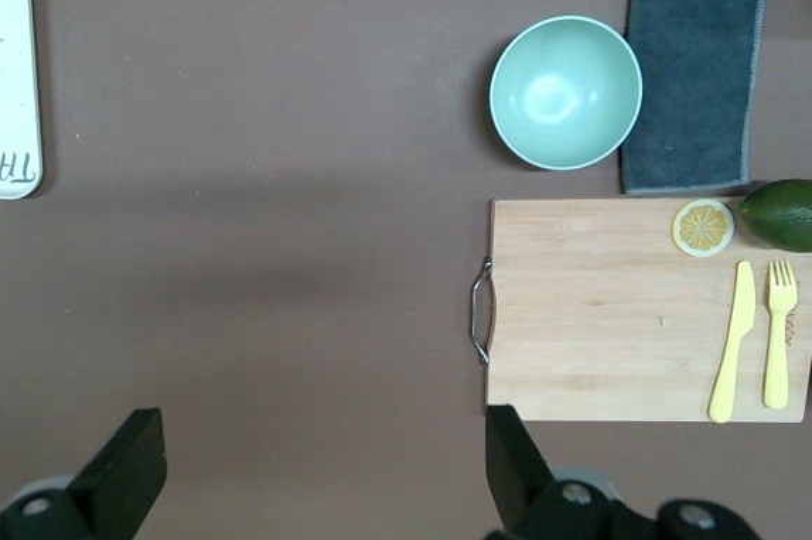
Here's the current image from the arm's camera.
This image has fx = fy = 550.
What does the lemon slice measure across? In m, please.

approx. 0.06 m

